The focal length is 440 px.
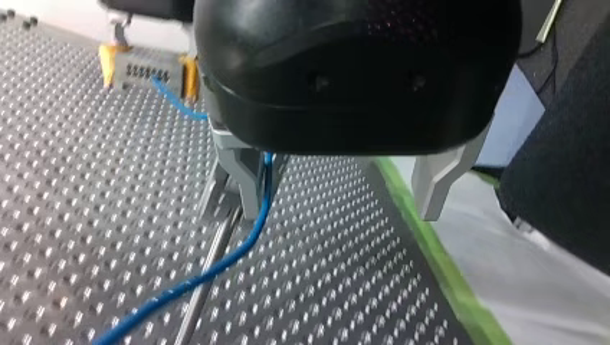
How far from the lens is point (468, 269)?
1.660ft

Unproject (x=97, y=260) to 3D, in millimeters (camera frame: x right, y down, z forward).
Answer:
(-143, 50, 296)

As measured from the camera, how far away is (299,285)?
0.356 meters

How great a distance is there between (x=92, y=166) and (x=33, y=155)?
0.045m

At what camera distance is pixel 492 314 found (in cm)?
43.9

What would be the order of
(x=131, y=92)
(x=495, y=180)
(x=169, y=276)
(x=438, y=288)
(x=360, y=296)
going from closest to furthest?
(x=169, y=276), (x=360, y=296), (x=438, y=288), (x=131, y=92), (x=495, y=180)

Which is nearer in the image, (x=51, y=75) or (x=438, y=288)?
(x=438, y=288)

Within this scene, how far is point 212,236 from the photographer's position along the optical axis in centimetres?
36.7

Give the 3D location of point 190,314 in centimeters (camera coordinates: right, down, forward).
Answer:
(-6.4, 6.9, 23.5)

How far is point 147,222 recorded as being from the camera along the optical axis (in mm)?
351

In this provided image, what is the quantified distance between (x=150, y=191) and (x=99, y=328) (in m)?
0.154

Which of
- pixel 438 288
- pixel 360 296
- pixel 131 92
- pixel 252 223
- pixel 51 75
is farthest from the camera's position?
pixel 131 92

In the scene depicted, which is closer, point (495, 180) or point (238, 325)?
point (238, 325)

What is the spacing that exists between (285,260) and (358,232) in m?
0.123

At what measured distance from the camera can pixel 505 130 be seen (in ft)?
3.128

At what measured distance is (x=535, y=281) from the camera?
21.98 inches

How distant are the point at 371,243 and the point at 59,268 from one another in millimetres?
292

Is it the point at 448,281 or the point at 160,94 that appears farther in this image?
the point at 160,94

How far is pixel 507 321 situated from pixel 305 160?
0.304m

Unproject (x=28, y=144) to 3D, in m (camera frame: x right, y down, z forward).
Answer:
(-0.244, -0.036, 0.380)

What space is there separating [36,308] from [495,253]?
52.2 cm

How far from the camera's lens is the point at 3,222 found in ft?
0.959

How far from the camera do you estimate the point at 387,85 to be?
79 millimetres
